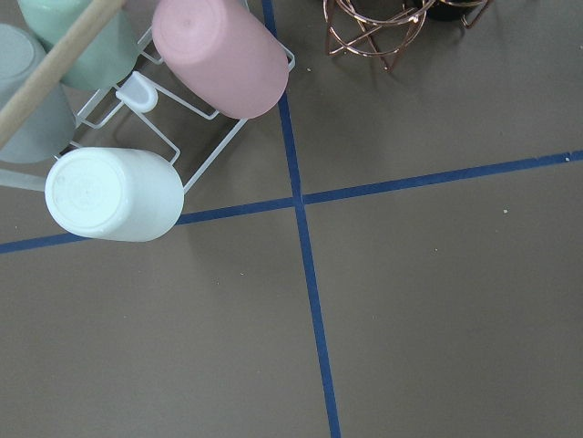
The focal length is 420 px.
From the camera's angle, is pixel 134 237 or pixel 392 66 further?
pixel 392 66

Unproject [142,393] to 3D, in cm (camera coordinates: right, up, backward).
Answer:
(-15.0, -17.3, -42.5)

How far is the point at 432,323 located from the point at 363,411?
11.0cm

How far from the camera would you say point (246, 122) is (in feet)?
1.378

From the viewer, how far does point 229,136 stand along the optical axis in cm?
41.3

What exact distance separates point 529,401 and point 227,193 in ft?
1.175

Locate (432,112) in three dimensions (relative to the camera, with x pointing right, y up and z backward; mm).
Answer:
(136, 106, -412)

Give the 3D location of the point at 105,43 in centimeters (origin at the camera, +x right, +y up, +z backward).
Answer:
(-13.5, 12.8, -30.5)

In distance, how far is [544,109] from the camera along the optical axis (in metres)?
0.407

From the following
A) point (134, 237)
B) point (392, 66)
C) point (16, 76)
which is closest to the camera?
point (16, 76)

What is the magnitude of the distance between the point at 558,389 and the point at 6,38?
53.3 centimetres

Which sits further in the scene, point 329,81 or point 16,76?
point 329,81

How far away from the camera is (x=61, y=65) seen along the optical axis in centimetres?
24.5

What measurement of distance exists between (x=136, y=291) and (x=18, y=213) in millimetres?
144

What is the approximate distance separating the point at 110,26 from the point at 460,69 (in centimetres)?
31.3

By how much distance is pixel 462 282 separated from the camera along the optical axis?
0.412m

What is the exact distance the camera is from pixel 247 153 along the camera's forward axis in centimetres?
42.0

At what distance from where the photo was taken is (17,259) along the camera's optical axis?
43.0 cm

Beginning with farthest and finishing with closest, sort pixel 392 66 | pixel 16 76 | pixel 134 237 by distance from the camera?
1. pixel 392 66
2. pixel 134 237
3. pixel 16 76

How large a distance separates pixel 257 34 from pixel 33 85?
14.4cm

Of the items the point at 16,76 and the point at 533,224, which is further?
the point at 533,224

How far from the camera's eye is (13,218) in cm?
43.0

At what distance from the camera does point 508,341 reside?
410 mm
